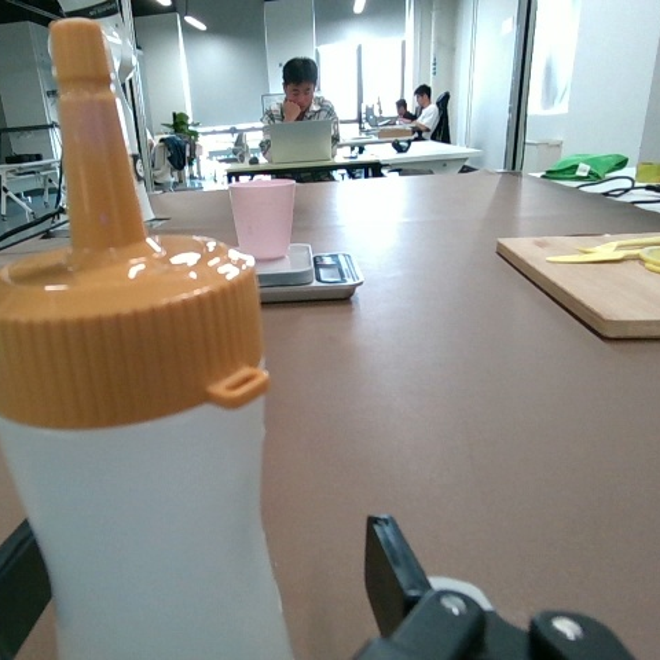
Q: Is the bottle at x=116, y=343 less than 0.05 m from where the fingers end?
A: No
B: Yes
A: A: No
